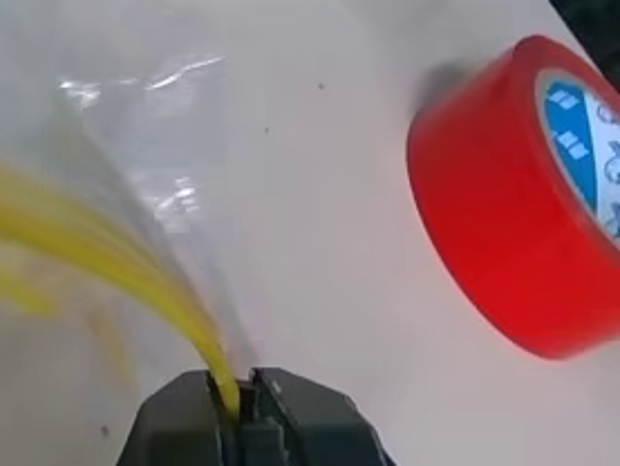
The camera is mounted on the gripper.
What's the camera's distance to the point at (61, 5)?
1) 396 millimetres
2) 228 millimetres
2) 228 millimetres
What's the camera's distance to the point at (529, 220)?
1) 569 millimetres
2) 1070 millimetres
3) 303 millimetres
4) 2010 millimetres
3) 303 millimetres
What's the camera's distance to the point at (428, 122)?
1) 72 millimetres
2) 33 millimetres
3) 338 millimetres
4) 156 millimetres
3) 338 millimetres
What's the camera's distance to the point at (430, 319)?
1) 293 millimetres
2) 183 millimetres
1) 293 millimetres
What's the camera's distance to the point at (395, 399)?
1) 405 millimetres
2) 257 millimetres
2) 257 millimetres
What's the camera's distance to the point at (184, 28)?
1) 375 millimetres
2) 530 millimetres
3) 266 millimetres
3) 266 millimetres
